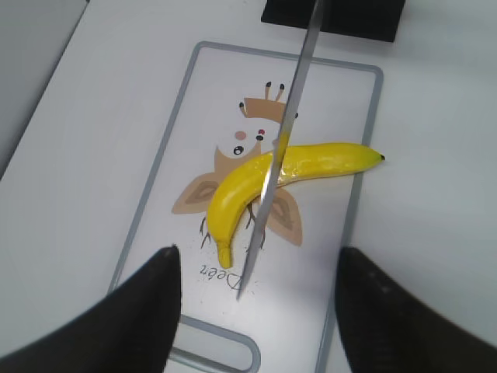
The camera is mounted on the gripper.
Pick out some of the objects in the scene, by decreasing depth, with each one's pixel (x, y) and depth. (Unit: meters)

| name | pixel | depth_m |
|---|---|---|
| yellow banana | [245, 183] | 0.369 |
| white cutting board | [284, 305] | 0.363 |

